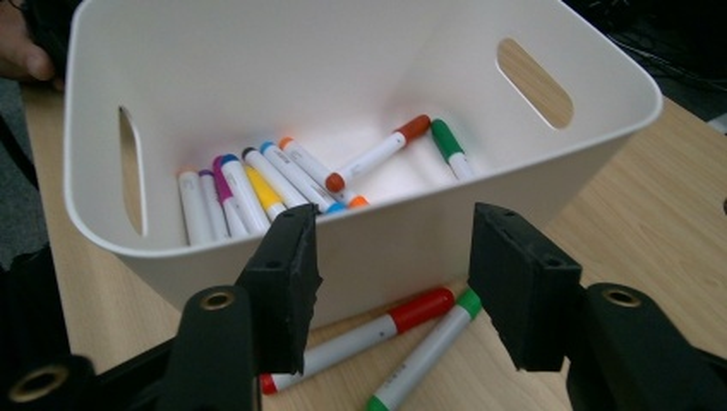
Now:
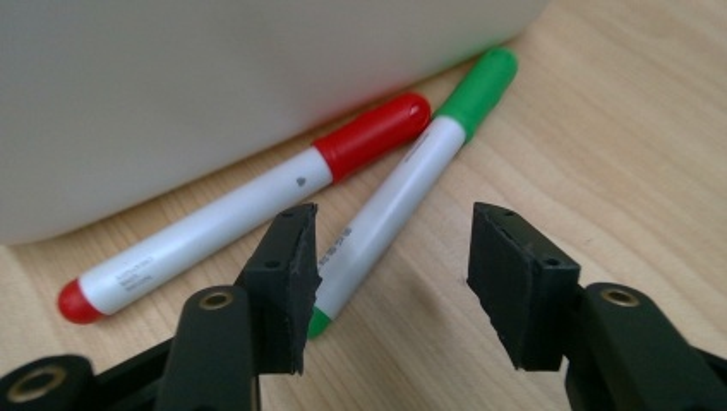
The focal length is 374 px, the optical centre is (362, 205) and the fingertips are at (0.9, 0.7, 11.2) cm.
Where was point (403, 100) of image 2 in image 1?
[438, 292]
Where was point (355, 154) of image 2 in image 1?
[411, 320]
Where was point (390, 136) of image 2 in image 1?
[431, 311]
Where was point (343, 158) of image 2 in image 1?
[405, 322]
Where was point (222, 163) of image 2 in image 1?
[339, 317]
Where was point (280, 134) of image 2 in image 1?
[371, 303]
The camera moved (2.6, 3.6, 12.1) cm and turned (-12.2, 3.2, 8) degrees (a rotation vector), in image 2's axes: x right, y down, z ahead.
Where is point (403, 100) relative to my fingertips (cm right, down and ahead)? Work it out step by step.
In image 1: (438, 292)
Lens distortion: small
With the camera's turn undone = (438, 292) rotated by (12.2, -3.2, -8) degrees = (420, 201)
Disparity in y = 201 - 100 = 101 px
Pixels from centre = 201 - 205 = -4 px
Depth = (focal length · move down - pixels from centre · move ahead) / disparity = (374 · 3.6 - (-4) · 12.1) / 101 = (1346.4 - (-48.4)) / 101 = 1394.8 / 101 = 13.8 cm
Right of the camera = (x - centre x) · depth / focal length = (403 - 362) · 13.8 / 374 = 1.5 cm
Down from the camera = (y - centre y) · depth / focal length = (100 - 205) · 13.8 / 374 = -3.9 cm
Offset = (right, down, depth) - fingertips = (1.5, -3.9, 13.8) - (0.9, 0.7, 11.2) = (0.6, -4.6, 2.6) cm
Between the fingers? no
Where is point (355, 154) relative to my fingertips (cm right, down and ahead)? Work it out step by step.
In image 1: (411, 320)
Lens distortion: small
With the camera's turn undone = (411, 320) rotated by (12.2, -3.2, -8) degrees = (398, 231)
Disparity in y = 231 - 154 = 77 px
Pixels from centre = 231 - 205 = 26 px
Depth = (focal length · move down - pixels from centre · move ahead) / disparity = (374 · 3.6 - 26 · 12.1) / 77 = (1346.4 - 314.6) / 77 = 1031.8 / 77 = 13.4 cm
Right of the camera = (x - centre x) · depth / focal length = (355 - 362) · 13.4 / 374 = -0.3 cm
Down from the camera = (y - centre y) · depth / focal length = (154 - 205) · 13.4 / 374 = -1.8 cm
Offset = (right, down, depth) - fingertips = (-0.3, -1.8, 13.4) - (0.9, 0.7, 11.2) = (-1.2, -2.5, 2.2) cm
Between the fingers? no
